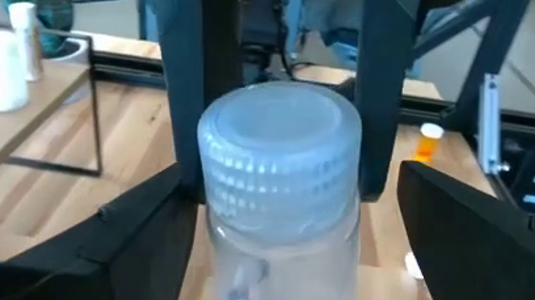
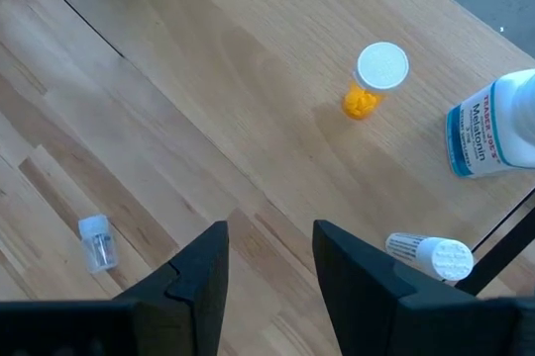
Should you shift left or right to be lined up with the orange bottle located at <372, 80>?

Right.

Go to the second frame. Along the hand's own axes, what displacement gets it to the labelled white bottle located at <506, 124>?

Right: 118 millimeters / up: 25 millimeters / forward: 60 millimeters.

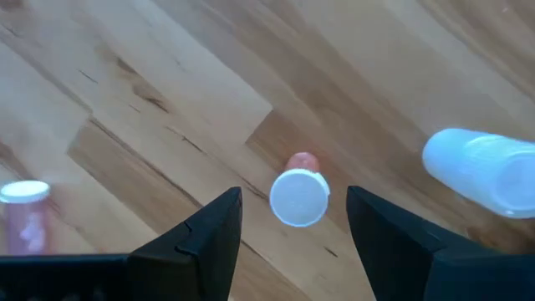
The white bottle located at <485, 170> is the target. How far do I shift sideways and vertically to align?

Right: 80 millimeters / up: 8 millimeters.

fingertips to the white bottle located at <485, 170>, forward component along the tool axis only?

8 millimeters.

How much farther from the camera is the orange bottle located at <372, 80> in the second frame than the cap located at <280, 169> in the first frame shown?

85 millimeters.

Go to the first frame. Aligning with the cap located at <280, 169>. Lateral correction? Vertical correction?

Left: 8 millimeters / up: 15 millimeters.

